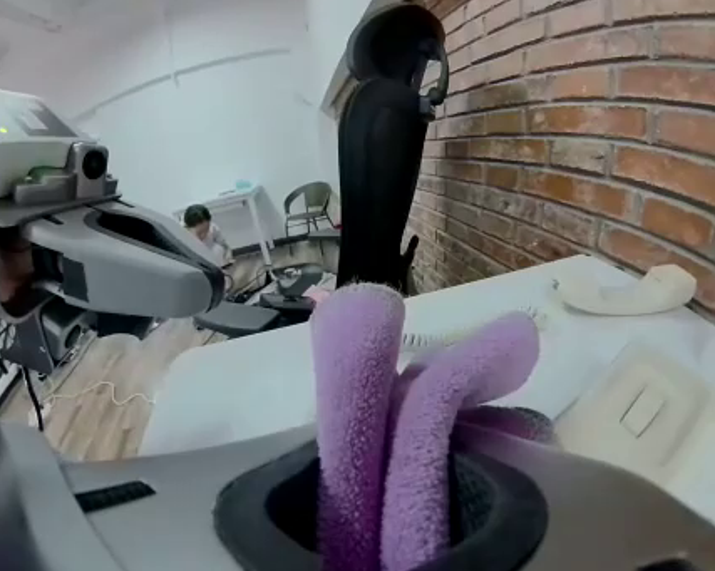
camera-to-point [267, 236] distance:
2.9 metres.
camera depth of point [258, 201]:
2.7 metres.
farther-by point [277, 215] vs point [154, 240]:
2.7 metres.
camera range to point [200, 404]:
0.2 metres.
